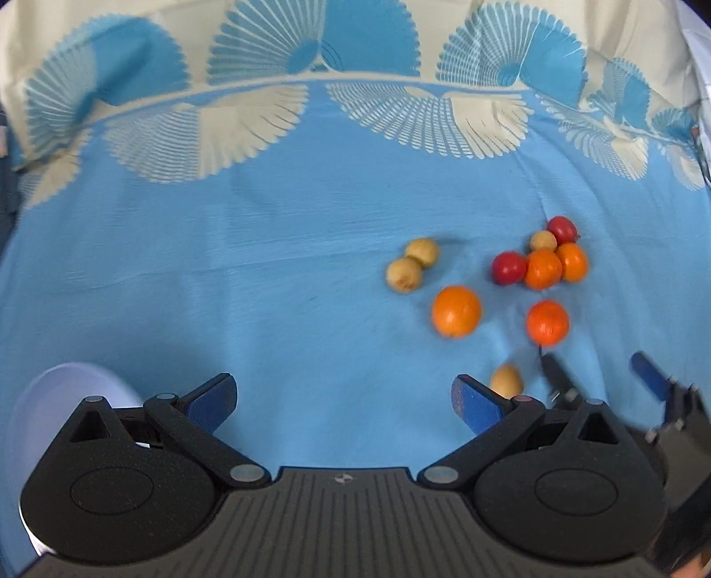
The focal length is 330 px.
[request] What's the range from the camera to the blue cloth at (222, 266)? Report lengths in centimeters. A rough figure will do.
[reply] 25 cm
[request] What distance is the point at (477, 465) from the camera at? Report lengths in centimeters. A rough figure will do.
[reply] 6 cm
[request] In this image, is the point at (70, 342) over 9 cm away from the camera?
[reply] Yes
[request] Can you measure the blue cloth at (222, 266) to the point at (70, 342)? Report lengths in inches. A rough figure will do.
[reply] 7 in
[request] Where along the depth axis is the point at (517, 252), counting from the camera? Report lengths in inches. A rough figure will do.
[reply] 11 in
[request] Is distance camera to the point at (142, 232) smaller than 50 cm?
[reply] Yes
